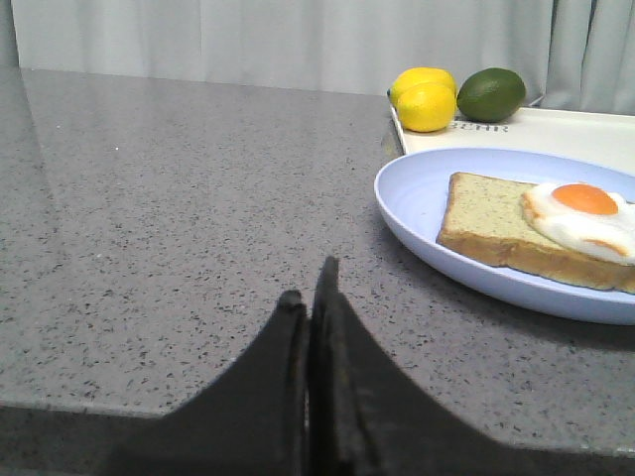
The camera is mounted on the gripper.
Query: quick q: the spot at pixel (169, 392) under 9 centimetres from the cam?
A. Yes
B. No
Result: B
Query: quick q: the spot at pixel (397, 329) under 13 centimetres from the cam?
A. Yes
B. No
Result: B
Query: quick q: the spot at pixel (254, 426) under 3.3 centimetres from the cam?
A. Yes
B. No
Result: B
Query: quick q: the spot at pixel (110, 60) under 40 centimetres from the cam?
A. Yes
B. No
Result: B
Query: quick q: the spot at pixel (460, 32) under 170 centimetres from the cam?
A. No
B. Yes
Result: B
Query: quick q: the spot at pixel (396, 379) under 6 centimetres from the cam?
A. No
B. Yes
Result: A
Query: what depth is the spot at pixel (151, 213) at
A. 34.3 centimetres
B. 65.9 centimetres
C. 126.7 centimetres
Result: A
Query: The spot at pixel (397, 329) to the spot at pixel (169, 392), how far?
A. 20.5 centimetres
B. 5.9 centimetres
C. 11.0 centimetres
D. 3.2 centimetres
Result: C
